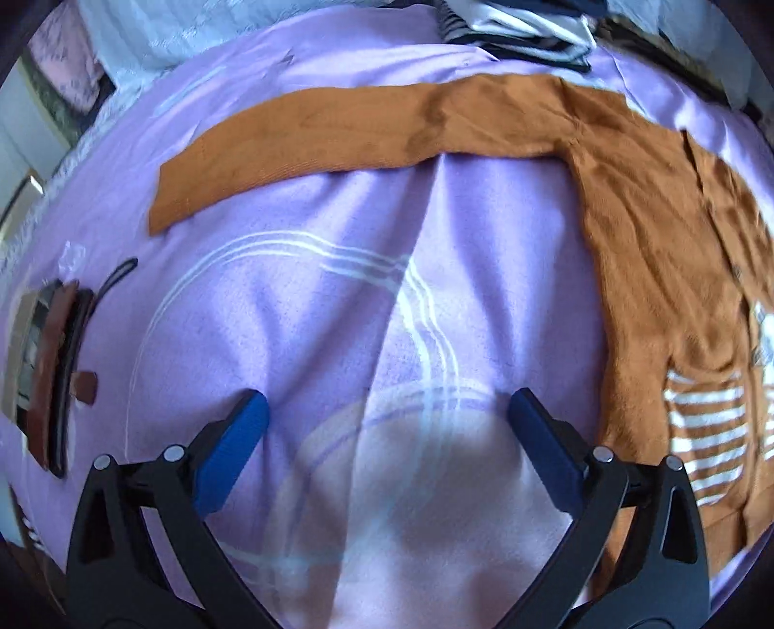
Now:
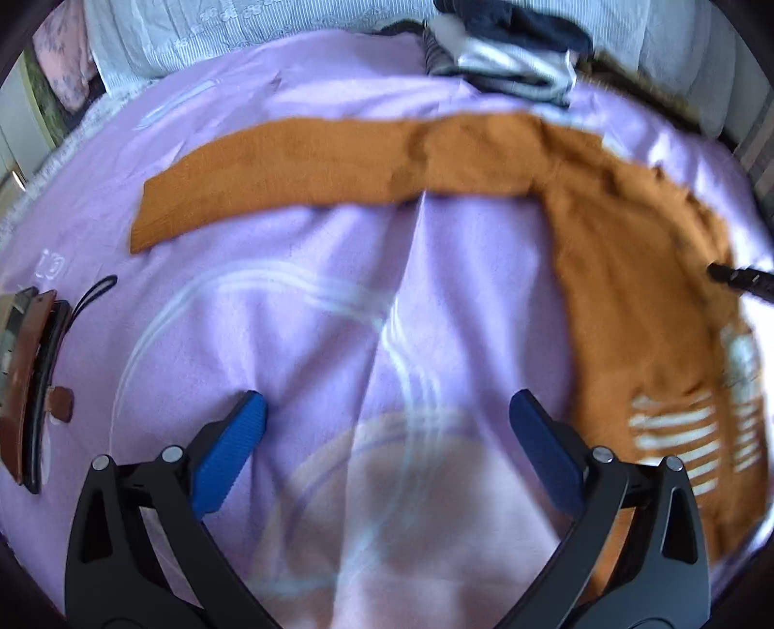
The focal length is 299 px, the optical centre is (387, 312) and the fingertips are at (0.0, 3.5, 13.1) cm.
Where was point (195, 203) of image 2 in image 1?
[211, 179]
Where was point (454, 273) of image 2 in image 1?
[475, 235]
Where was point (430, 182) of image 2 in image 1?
[448, 145]
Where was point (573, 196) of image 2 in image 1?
[598, 158]
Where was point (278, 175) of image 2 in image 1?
[293, 146]
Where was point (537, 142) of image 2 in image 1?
[558, 103]
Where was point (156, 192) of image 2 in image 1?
[173, 173]
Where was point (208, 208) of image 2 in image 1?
[224, 183]
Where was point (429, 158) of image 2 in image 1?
[447, 122]
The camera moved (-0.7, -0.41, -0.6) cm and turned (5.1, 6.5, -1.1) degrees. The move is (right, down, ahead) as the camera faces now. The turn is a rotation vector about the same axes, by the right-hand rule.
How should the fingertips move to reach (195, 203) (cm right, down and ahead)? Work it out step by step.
Same point in image 1: (211, 179)
Lens distortion: too large to triangulate
Depth by eye ≈ 15.2 cm
Right of the camera ≈ -12.2 cm
Down from the camera ≈ -7.0 cm
Offset = (right, down, depth) - fingertips = (-12.2, -7.0, 15.2) - (0.0, 3.5, 13.1) = (-12.2, -10.5, 2.1) cm
Would closing now pinch that exact spot? no
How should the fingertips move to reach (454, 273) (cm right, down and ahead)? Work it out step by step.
Same point in image 1: (475, 235)
Lens distortion: too large to triangulate
Depth by eye ≈ 14.7 cm
Right of the camera = (x - centre x) · depth / focal length = (454 - 387) · 14.7 / 299 = 3.3 cm
Down from the camera = (y - centre y) · depth / focal length = (273 - 312) · 14.7 / 299 = -1.9 cm
Offset = (right, down, depth) - fingertips = (3.3, -1.9, 14.7) - (0.0, 3.5, 13.1) = (3.3, -5.4, 1.6) cm
Would closing now pinch that exact spot? no
